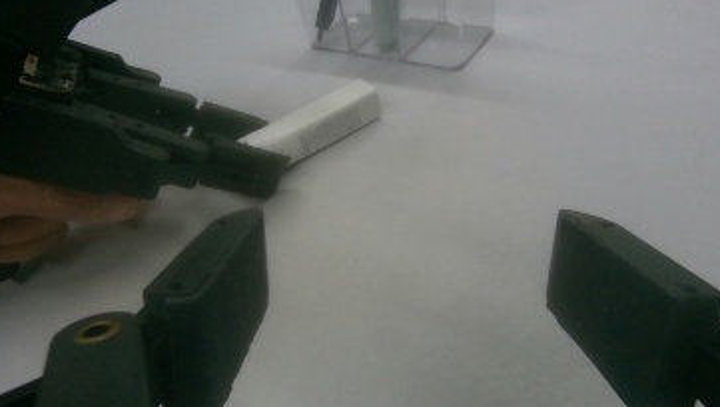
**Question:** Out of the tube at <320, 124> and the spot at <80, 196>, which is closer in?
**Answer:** spot at <80, 196>

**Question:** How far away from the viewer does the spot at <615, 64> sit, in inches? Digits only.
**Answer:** 9.7

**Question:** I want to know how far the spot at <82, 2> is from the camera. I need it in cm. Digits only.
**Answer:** 15.4

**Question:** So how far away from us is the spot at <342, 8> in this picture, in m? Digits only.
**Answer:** 0.289

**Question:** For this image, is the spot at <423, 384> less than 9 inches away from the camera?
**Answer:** Yes

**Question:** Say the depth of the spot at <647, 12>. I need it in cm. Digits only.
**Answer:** 27.7

